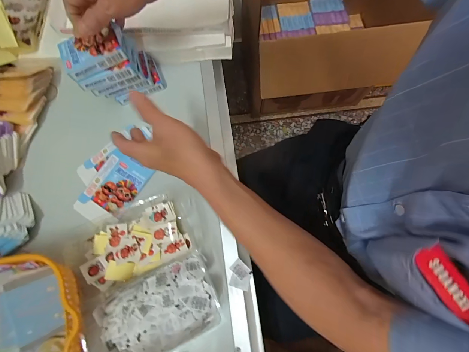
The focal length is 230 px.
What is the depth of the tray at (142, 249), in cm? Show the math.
Endpoints: (79, 267), (178, 222)
True span: about 17.6 cm
Span in the image = sqrt((178 - 79)^2 + (267 - 222)^2) = 109 px
Depth = focal length * true span / span in the image = 230 * 17.6 / 109 = 37.1 cm
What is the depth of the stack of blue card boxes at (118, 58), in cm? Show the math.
Endpoints: (74, 81), (148, 53)
True span: about 13.8 cm
Span in the image = sqrt((148 - 74)^2 + (81 - 53)^2) = 79 px
Depth = focal length * true span / span in the image = 230 * 13.8 / 79 = 40.2 cm
